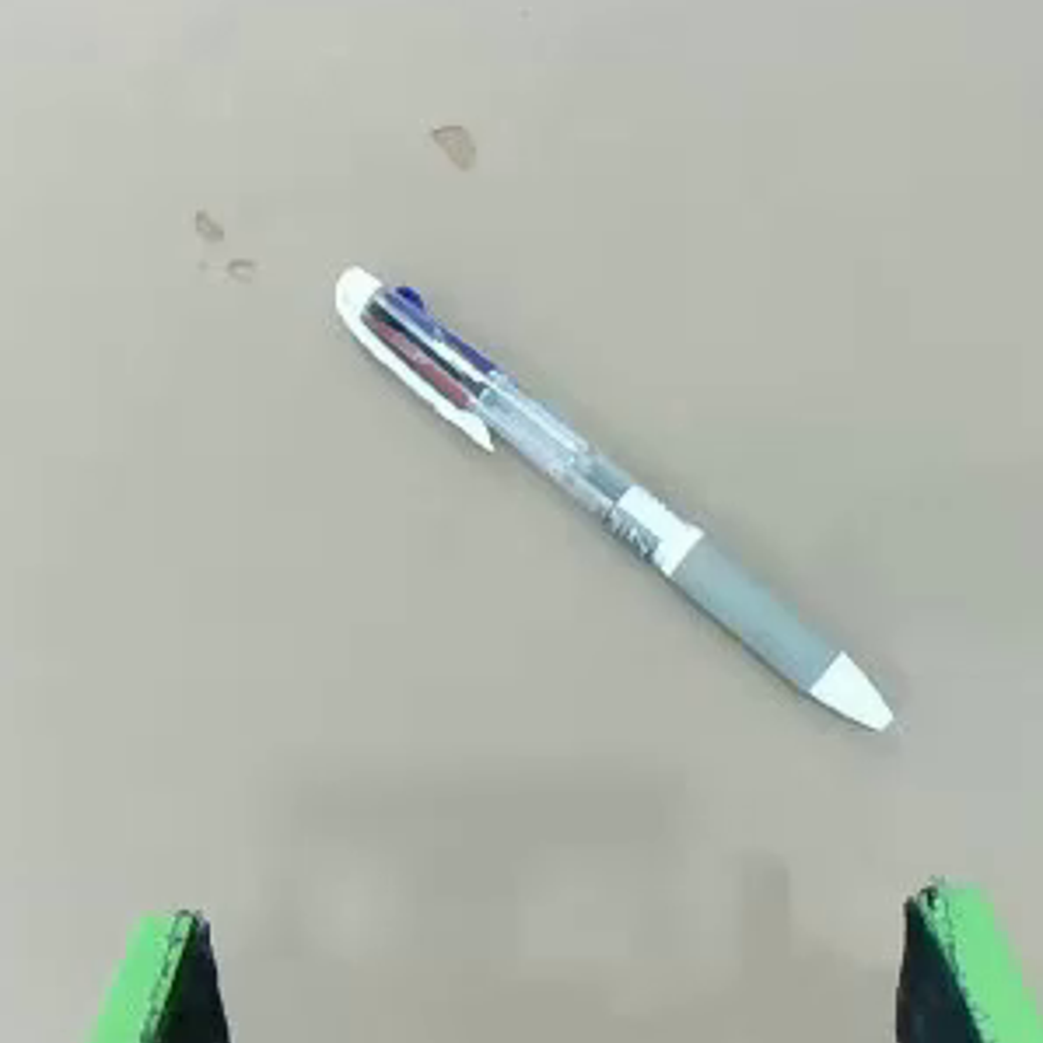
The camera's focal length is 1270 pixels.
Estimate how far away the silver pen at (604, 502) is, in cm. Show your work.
Actual size: about 14.1 cm
Endpoints: (340, 281), (877, 730)
Size in pixels = sqrt((877 - 340)^2 + (730 - 281)^2) = 700 px
Distance from the camera = focal length * actual size / size in pixels = 1270 * 14.1 / 700 = 25.6 cm
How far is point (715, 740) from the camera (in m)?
0.24
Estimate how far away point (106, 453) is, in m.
0.27
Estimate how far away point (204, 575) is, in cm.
26.1
